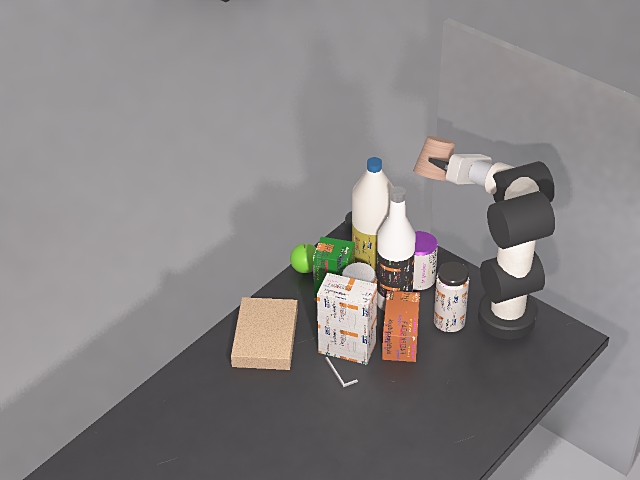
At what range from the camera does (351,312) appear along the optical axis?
2252mm

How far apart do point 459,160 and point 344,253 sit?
310 millimetres

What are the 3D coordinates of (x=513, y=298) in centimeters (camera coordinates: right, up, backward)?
(38.4, -11.6, -232.2)

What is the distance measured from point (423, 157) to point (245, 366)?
59.6 cm

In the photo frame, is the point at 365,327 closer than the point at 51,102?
Yes

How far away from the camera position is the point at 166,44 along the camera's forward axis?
4.612m

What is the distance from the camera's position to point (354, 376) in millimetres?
2317

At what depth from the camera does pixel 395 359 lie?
2343mm

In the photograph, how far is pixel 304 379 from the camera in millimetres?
2314

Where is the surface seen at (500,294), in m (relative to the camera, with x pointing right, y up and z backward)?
(0.353, -0.107, -2.294)

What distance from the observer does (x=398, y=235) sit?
230.8 cm

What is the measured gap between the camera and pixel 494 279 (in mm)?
2303

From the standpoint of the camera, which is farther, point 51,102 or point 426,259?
point 51,102

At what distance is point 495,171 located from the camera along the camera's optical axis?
2411 mm

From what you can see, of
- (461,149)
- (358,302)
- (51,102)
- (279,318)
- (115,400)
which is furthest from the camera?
(51,102)

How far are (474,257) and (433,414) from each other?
0.829 meters

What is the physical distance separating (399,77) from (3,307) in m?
1.731
